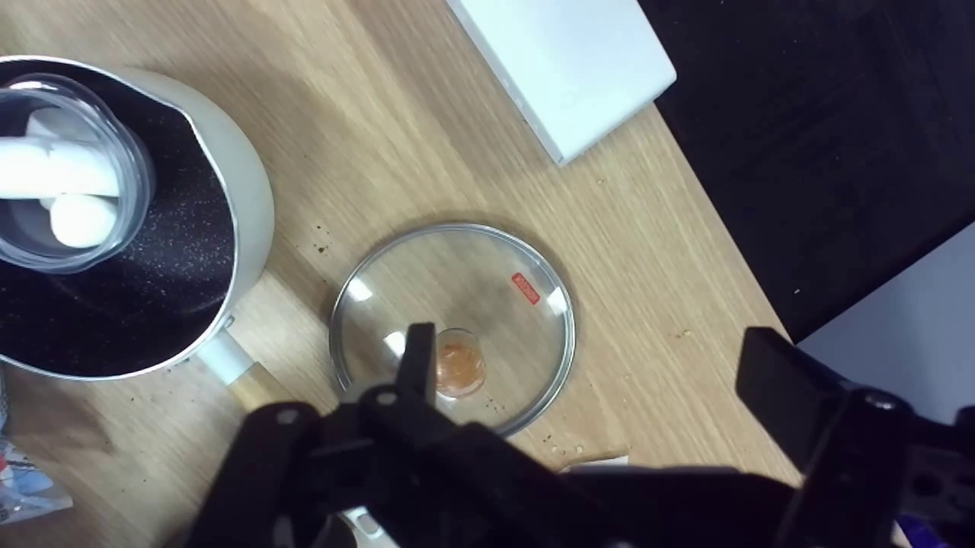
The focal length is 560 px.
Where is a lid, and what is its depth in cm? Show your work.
Location: (458, 276)
Edge pixels: (344, 286), (572, 354)
Size in pixels = √((572 - 344)² + (354 - 286)²) = 238 px
True size ≈ 16.9 cm
Distance = focal length × true size / size in pixels = 560 × 16.9 / 238 = 39.8 cm
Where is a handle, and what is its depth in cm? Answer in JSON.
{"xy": [248, 379], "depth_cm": 30.9}
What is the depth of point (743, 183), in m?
1.239
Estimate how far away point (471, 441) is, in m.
0.093
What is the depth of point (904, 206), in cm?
129.8
